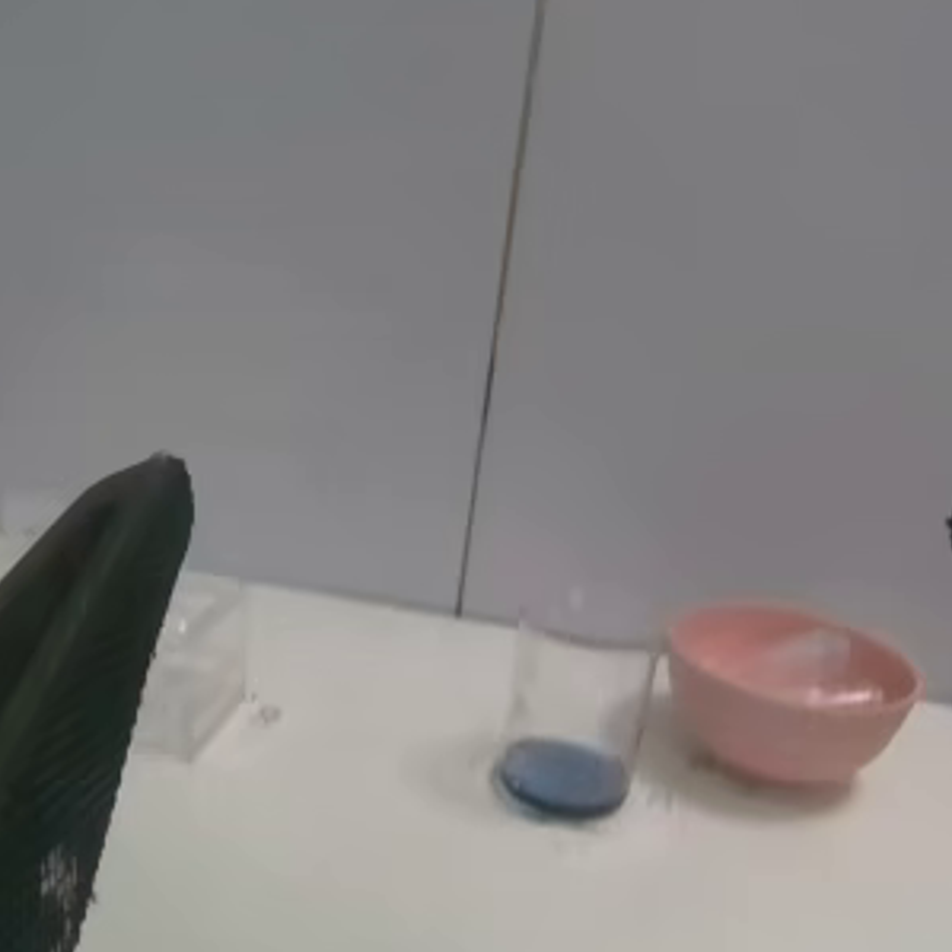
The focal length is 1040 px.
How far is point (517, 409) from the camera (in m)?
0.735
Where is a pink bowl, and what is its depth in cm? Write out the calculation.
Location: (788, 740)
Opposite edges: (670, 658), (894, 732)
Size in pixels = sqrt((894 - 670)**2 + (732 - 658)**2) = 236 px
Physical size ~ 12.7 cm
Distance from the camera = focal length * physical size / size in pixels = 1040 * 12.7 / 236 = 56.0 cm
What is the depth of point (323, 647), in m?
0.715
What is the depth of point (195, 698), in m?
0.578
